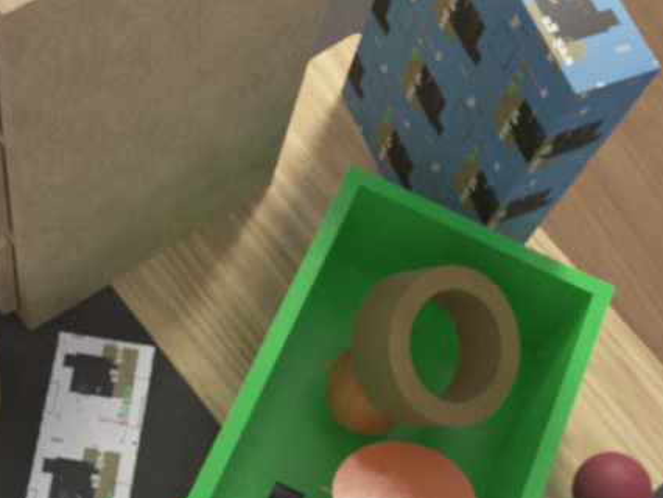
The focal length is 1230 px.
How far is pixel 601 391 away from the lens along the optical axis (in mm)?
949

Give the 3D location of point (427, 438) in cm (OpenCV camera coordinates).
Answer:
(7.0, 13.9, 90.2)

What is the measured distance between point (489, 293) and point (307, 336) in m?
0.154

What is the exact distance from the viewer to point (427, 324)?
94.2cm

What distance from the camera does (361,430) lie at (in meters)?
0.859

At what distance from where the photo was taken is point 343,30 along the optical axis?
1.049 m

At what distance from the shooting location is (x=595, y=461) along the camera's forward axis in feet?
2.873

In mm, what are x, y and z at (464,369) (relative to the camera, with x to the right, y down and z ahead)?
(93, 85, 865)

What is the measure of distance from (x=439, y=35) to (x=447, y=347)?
24.3 centimetres

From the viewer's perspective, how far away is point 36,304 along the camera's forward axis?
33.34 inches

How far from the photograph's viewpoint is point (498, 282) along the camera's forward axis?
0.882 m

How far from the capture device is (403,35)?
2.892 feet

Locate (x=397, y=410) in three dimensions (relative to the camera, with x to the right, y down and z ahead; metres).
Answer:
(0.044, 0.107, 0.814)

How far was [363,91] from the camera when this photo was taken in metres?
0.976

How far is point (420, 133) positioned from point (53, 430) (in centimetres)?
33.9
